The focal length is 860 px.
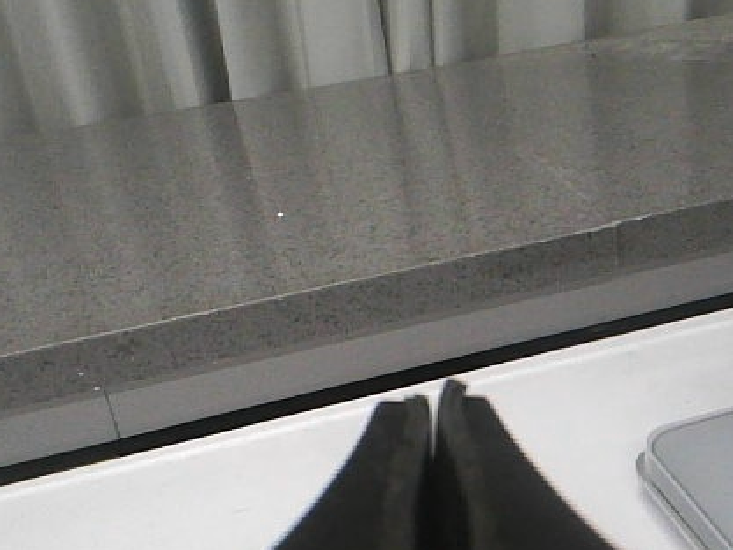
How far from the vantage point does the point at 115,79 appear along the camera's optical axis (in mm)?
1138

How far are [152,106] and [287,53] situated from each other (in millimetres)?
191

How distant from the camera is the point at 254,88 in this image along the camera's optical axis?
1.154 meters

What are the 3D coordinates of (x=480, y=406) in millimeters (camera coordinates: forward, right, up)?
(115, 15, -18)

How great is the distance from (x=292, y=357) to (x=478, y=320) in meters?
0.138

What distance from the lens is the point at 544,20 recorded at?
1.201 meters

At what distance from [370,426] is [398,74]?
108.7 cm

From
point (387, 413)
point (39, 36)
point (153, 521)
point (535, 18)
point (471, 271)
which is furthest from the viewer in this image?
point (535, 18)

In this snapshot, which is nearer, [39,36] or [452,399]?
[452,399]

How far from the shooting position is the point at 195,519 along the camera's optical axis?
545 millimetres

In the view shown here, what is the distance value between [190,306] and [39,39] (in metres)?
0.649

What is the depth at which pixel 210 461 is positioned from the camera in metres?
0.594

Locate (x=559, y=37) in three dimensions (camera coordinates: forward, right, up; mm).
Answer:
(1207, 275, 338)

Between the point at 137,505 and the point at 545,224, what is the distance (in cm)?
33.8

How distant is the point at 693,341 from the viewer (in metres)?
0.633

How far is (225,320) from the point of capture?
0.589 m

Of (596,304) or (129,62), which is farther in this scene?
(129,62)

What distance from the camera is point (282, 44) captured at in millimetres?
1156

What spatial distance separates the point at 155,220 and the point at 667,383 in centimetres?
44.1

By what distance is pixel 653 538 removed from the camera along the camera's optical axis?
1.536 feet

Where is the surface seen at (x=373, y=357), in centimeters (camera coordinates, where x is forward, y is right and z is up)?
(63.0, 0.5, -6.0)

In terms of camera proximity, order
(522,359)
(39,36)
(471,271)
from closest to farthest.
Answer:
(471,271)
(522,359)
(39,36)

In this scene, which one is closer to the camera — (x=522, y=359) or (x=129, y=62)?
(x=522, y=359)
